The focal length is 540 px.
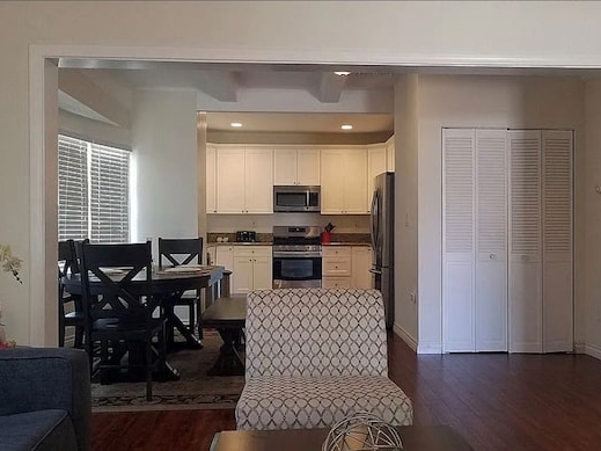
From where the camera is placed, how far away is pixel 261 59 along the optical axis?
285 centimetres

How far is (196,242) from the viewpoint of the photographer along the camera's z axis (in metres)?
5.45

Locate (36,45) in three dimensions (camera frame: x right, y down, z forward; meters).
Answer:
(-1.33, -0.91, 2.77)

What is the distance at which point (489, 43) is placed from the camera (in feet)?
9.51

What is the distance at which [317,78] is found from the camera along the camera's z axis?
5536 millimetres

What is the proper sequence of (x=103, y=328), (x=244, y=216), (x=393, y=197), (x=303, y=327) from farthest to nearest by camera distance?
(x=244, y=216)
(x=393, y=197)
(x=103, y=328)
(x=303, y=327)

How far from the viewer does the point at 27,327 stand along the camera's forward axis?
276 cm

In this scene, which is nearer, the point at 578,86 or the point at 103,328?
the point at 103,328

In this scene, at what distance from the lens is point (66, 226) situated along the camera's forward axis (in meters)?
5.20

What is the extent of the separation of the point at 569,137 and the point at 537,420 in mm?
2779

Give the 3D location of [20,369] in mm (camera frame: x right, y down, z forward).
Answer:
(-1014, 520, 1986)

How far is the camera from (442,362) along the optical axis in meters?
4.55

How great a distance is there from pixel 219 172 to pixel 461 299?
4755 mm

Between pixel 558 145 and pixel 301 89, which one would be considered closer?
pixel 558 145

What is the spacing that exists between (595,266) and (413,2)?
10.2 ft

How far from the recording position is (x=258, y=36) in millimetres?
2867

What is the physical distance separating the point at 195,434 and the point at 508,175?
3.46 m

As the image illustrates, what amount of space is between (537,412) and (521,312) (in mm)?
1654

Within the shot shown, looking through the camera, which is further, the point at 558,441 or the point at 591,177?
the point at 591,177

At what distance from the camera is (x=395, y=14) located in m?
2.89

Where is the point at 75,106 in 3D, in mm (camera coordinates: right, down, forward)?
(-2070, -1100, 5048)

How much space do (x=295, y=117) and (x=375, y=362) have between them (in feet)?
16.4

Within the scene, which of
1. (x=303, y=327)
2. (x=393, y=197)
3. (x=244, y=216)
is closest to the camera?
(x=303, y=327)
